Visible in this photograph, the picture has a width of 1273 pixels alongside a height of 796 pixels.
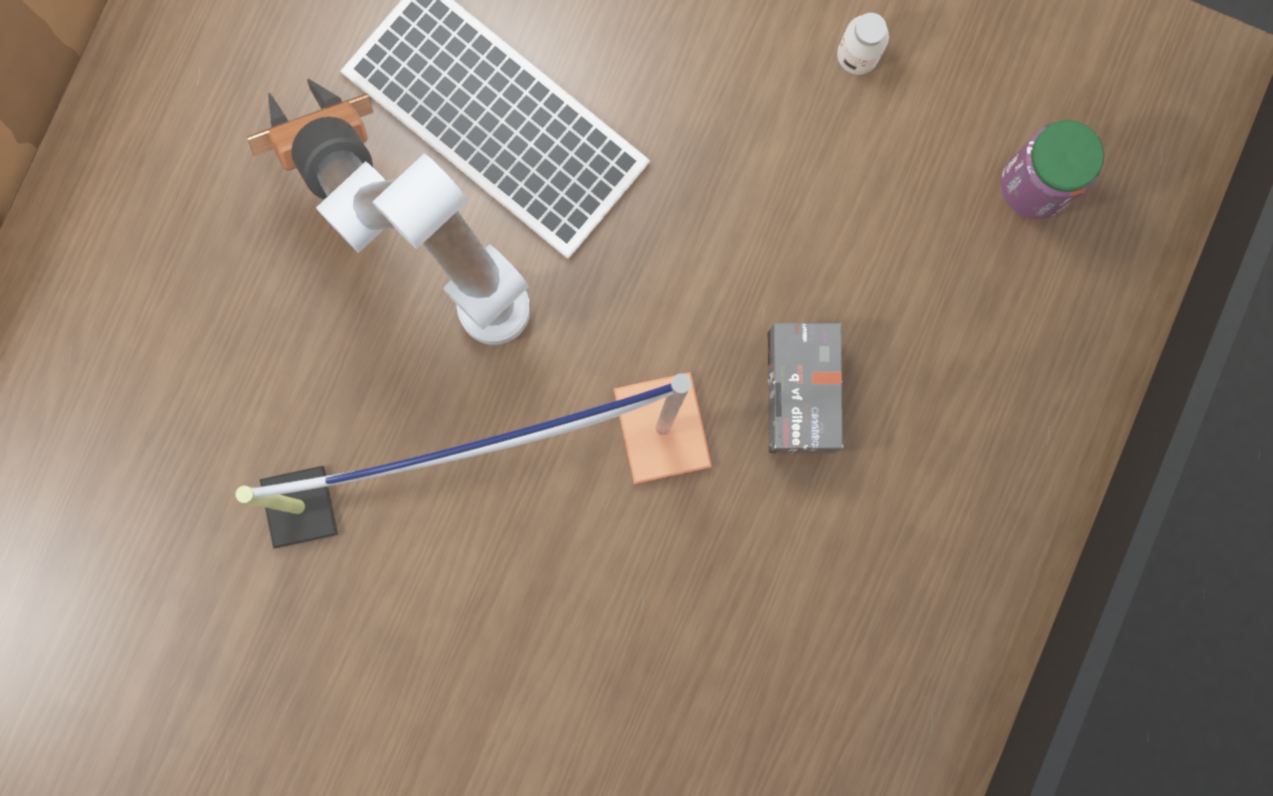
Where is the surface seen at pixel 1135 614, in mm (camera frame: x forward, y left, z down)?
(2710, -718, 311)

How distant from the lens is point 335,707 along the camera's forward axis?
6.125 ft

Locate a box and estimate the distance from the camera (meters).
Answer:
(805, 388), 1.834 meters

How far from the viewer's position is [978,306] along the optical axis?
191.7cm

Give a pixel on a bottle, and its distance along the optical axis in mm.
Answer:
(863, 44), 1857 mm

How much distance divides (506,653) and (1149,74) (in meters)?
0.886

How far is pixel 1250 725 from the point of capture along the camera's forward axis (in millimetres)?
2698

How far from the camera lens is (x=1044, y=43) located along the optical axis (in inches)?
76.58

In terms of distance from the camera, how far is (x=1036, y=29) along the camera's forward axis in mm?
1946

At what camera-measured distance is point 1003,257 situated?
1.923 m

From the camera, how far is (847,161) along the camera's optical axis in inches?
75.95

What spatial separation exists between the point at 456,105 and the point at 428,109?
29mm

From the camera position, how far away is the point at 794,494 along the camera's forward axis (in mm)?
1896

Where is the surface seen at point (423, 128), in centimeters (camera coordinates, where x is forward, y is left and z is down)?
(191.0, 21.6, -27.3)

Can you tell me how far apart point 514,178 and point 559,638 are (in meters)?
0.465

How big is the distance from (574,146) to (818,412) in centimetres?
36.8
